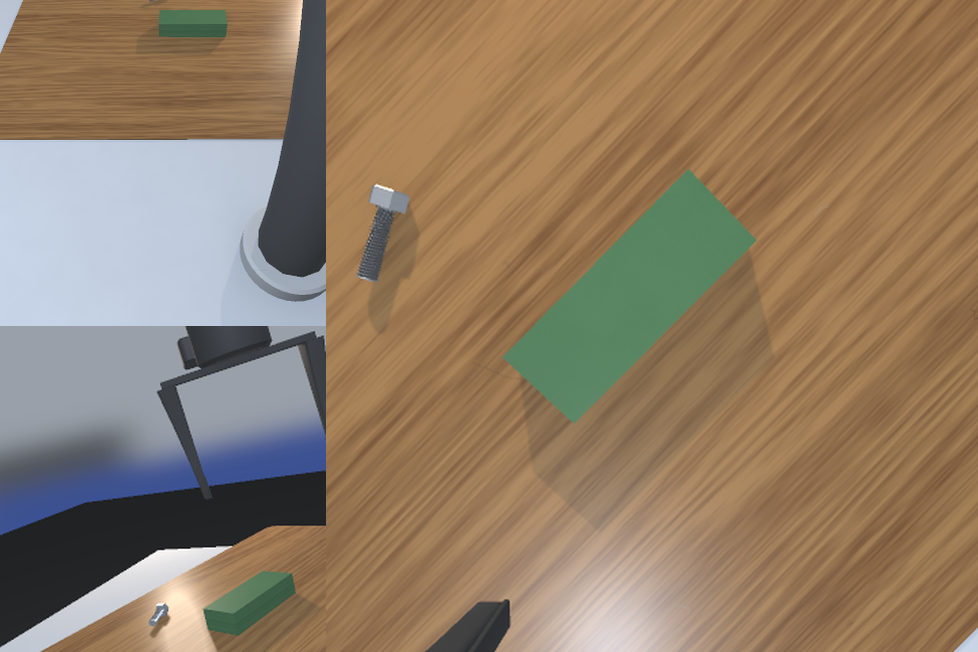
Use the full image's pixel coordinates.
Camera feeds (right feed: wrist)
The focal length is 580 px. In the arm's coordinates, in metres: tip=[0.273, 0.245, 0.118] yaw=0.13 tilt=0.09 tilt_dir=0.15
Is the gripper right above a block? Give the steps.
Block: pixel (630, 297)
Spot straight below the gripper: (710, 442)
Offset right in the image ≈ -0.032 m
Offset up in the image ≈ 0.064 m
Image right, in the arm's axes = (cos(yaw), sin(yaw)) = (cos(0.13), sin(0.13)) = (0.992, 0.130)
Image up, in the arm's axes = (-sin(yaw), cos(yaw)) = (-0.130, 0.992)
Move = offset right * image right + offset up * image up = -0.032 * (0.992, 0.130) + 0.064 * (-0.130, 0.992) = (-0.040, 0.059) m
Goal = tip + move = (0.273, 0.245) + (-0.040, 0.059) = (0.233, 0.304) m
Length of the move = sqrt((-0.040)^2 + 0.059^2) = 0.071 m
Lined up (within 0.02 m)? 0.071 >= 0.02, so no
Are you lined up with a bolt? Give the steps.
Bolt: pixel (381, 229)
Spot straight below the gripper: (710, 442)
Offset right in the image ≈ -0.129 m
Offset up in the image ≈ 0.091 m
Image right, in the arm's axes = (cos(yaw), sin(yaw)) = (cos(0.13), sin(0.13)) = (0.992, 0.130)
Image up, in the arm's axes = (-sin(yaw), cos(yaw)) = (-0.130, 0.992)
Move = offset right * image right + offset up * image up = -0.129 * (0.992, 0.130) + 0.091 * (-0.130, 0.992) = (-0.140, 0.074) m
Goal = tip + move = (0.273, 0.245) + (-0.140, 0.074) = (0.133, 0.319) m
Length of the move = sqrt((-0.140)^2 + 0.074^2) = 0.158 m
Lined up (within 0.02 m)? 0.158 >= 0.02, so no
